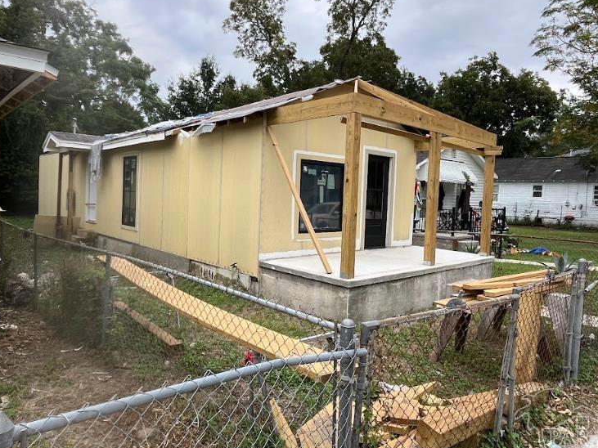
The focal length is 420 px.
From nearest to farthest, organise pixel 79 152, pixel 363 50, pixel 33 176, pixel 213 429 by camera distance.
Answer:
pixel 213 429
pixel 79 152
pixel 33 176
pixel 363 50

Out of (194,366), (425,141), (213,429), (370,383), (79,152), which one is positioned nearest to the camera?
(370,383)

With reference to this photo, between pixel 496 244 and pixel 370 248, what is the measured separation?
583cm

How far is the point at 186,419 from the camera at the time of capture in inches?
118

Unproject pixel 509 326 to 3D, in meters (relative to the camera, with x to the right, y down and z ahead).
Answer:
(1.43, 0.70, 2.88)

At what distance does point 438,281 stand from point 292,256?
2.50m

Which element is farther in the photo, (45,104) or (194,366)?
(45,104)

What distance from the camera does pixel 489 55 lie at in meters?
35.3

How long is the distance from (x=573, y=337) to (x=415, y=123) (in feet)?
11.9

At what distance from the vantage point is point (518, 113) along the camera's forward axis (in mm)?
35962

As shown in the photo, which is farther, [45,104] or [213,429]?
[45,104]

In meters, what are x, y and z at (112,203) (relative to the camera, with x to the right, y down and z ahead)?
(-5.06, -0.55, 11.17)

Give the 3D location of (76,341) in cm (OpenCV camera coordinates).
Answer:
(-243, 128, 453)

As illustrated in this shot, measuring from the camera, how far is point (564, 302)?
4123 millimetres

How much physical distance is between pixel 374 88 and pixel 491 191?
3244 mm

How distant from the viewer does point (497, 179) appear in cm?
2851

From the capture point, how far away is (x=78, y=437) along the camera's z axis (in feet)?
9.15

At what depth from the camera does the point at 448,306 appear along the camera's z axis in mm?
3103

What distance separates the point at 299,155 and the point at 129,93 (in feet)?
79.0

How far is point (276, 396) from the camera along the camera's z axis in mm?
3213

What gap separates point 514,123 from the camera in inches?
1408

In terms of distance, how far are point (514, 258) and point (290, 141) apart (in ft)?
27.8

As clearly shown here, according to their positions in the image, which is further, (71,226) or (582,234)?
(582,234)
